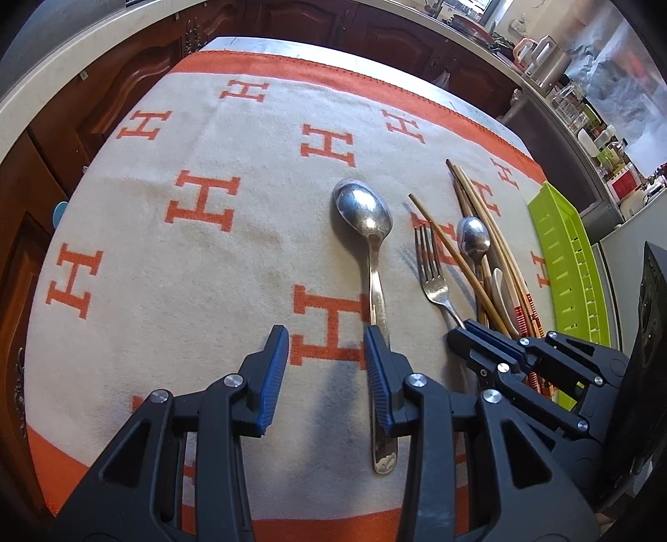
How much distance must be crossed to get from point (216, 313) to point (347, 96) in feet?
0.842

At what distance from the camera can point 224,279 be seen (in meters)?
0.134

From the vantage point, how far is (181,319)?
118 millimetres

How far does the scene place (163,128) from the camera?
0.543 feet

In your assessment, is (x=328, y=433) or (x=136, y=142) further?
(x=136, y=142)

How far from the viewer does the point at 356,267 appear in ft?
0.518

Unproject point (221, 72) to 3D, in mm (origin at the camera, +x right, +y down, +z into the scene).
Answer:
(-122, -218, 217)

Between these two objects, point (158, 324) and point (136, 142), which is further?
point (136, 142)

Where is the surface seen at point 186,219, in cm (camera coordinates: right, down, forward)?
(-8.7, -2.6, 14.1)

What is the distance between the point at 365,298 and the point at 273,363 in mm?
76

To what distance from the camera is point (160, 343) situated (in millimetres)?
110

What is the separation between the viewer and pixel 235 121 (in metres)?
0.186

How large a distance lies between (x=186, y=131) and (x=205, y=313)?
0.499 ft

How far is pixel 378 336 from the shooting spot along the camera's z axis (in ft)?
0.351

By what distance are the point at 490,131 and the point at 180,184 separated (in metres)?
0.457

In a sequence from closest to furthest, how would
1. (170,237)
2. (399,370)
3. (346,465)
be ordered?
(399,370) < (346,465) < (170,237)

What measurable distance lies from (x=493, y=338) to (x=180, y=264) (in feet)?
0.638

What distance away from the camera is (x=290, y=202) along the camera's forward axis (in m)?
0.165

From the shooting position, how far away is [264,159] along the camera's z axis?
17.5cm

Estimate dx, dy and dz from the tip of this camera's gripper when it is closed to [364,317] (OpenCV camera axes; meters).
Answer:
(0.022, -0.003, 0.015)

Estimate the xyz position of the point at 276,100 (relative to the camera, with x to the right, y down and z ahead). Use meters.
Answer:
(-0.049, -0.158, 0.211)

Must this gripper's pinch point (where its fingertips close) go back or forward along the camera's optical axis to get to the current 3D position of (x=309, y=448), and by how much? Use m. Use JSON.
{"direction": "back", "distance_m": 0.023}

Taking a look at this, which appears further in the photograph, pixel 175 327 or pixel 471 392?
pixel 471 392

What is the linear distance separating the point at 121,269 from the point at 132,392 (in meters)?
0.072

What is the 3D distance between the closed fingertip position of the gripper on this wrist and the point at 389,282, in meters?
0.054

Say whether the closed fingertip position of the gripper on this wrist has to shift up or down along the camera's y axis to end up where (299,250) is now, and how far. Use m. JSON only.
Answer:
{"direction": "up", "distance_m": 0.042}

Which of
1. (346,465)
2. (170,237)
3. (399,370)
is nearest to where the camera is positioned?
(399,370)
